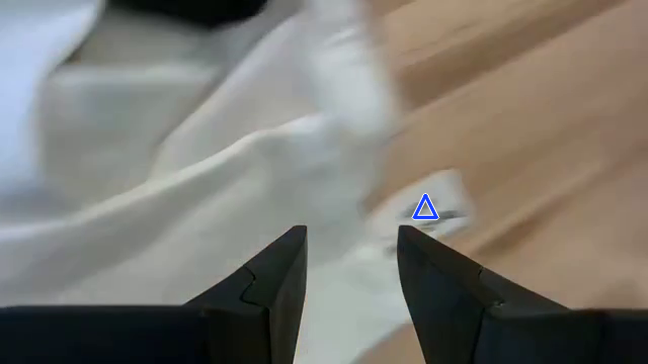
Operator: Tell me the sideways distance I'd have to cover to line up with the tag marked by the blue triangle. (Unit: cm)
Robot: Right 4.0 centimetres.
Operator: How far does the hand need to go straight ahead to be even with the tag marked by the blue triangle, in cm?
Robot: 5.4 centimetres.
